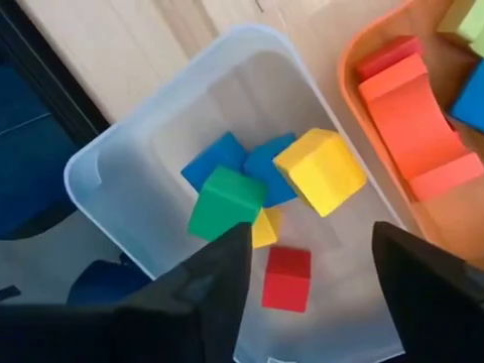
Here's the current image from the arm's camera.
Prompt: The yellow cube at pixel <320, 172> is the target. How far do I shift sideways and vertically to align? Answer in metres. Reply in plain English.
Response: Lining the jaws up with the yellow cube at pixel <320, 172> requires a translation of 0.004m right and 0.007m up.

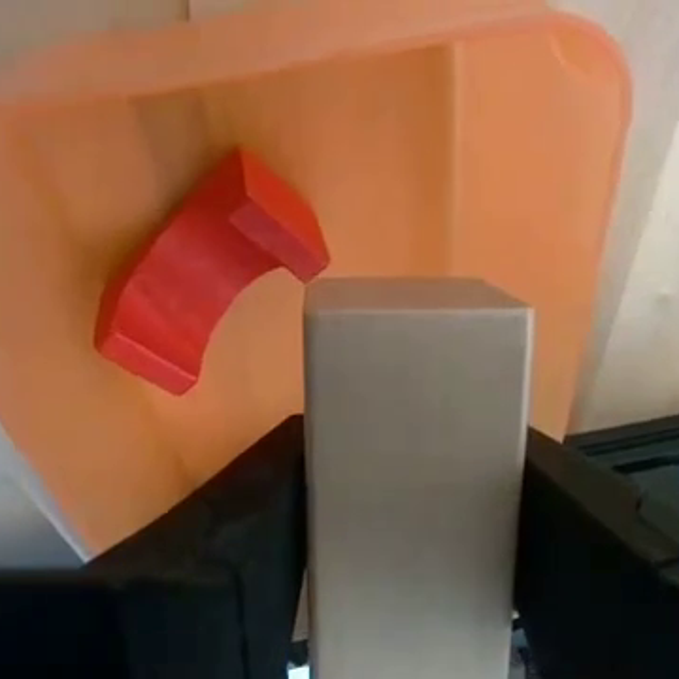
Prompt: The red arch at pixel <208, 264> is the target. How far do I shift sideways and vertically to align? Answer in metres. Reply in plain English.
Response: Lining the jaws up with the red arch at pixel <208, 264> requires a translation of 0.050m left and 0.016m up.

